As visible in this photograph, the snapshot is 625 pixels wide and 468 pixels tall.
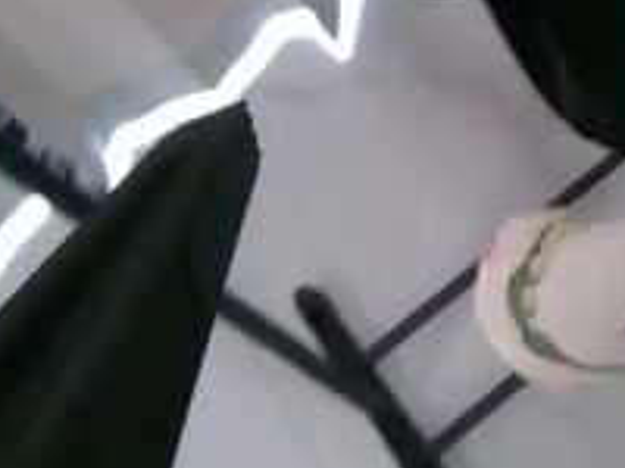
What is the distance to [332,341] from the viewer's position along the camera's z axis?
1.243m

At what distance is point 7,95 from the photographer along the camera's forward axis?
4.569ft

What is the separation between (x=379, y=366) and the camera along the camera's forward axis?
122.3 centimetres

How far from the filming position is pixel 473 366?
1172 mm

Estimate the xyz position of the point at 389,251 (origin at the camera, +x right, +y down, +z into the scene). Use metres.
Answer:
(0.099, 0.022, 1.289)

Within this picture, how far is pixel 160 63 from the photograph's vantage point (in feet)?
4.872

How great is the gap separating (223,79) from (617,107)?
2.601 ft

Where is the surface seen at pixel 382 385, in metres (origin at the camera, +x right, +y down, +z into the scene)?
(0.085, 0.175, 1.200)

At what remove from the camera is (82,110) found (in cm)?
148.7

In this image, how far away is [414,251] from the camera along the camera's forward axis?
4.179 feet

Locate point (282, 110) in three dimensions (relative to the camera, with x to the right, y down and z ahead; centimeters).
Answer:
(-3.6, -17.2, 146.0)

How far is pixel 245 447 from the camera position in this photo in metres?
1.254

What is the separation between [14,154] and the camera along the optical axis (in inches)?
27.60

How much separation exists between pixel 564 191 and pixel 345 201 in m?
0.294
